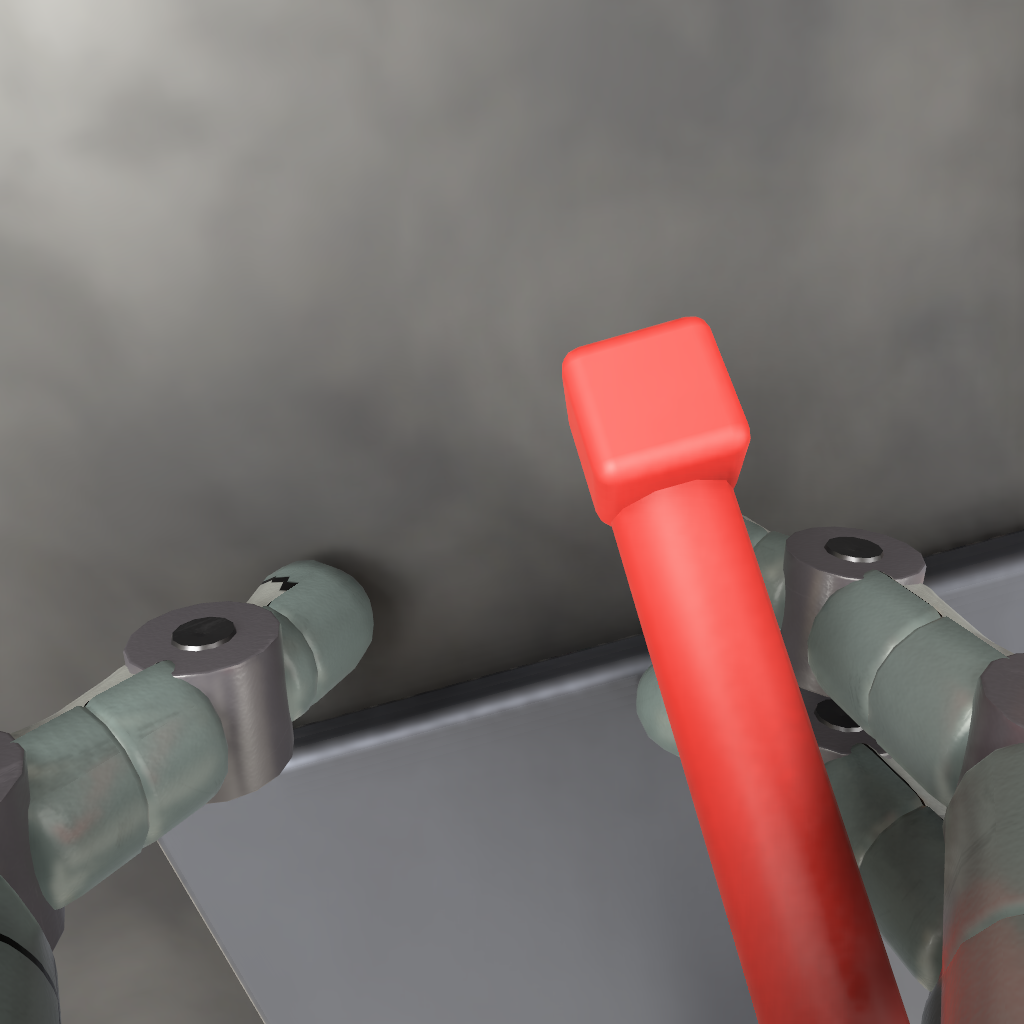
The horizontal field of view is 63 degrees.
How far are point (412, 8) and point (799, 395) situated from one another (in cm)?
7.6

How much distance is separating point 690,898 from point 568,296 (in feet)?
0.362

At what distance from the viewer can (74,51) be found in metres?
0.104

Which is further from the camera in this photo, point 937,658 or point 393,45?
point 393,45

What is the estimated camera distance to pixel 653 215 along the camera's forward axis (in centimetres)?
11.6

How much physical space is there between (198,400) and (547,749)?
7.7 cm

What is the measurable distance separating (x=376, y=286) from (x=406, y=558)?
0.139 feet

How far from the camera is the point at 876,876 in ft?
0.299

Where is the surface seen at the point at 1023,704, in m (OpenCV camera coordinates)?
(0.043, 0.016, 0.071)

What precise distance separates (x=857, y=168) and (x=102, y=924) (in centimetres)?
18.3

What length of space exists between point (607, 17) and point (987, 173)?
0.189 feet

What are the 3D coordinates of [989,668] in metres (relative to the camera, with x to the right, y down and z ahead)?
(0.043, 0.014, 0.076)

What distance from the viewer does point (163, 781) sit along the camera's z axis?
0.089m

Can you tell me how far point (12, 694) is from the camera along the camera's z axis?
0.138 metres

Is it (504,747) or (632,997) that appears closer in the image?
(504,747)

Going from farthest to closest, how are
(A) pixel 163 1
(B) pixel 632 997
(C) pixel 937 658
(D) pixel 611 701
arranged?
(B) pixel 632 997 > (D) pixel 611 701 > (A) pixel 163 1 > (C) pixel 937 658

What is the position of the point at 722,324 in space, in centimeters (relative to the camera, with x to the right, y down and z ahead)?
(3.1, -2.8, 12.3)

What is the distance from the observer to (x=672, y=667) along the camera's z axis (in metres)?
0.074

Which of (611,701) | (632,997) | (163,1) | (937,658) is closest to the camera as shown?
(937,658)

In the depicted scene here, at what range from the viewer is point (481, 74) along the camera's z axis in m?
0.108

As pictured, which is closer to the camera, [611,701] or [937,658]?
[937,658]

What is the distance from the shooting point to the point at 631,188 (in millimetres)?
115

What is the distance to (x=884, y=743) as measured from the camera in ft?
0.284
